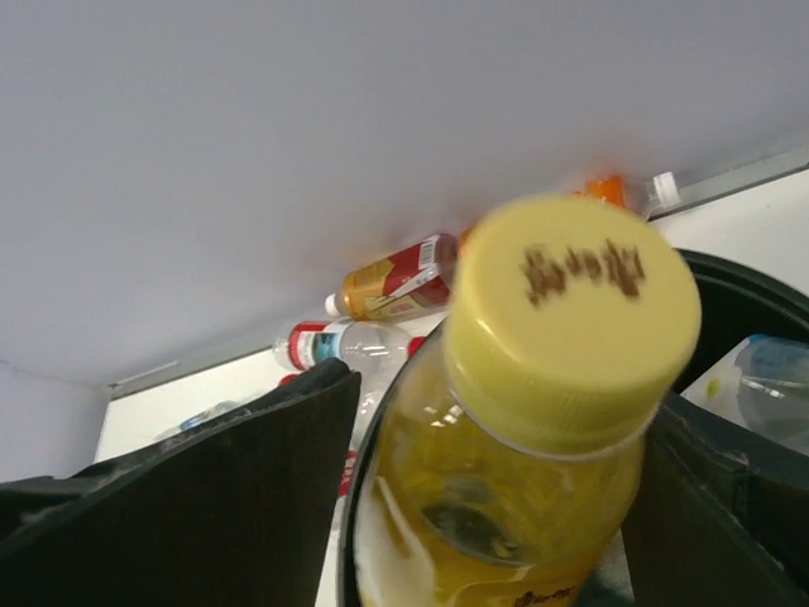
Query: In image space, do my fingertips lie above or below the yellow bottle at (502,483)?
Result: above
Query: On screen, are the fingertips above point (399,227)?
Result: no
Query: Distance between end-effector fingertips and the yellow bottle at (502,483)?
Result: 55 millimeters
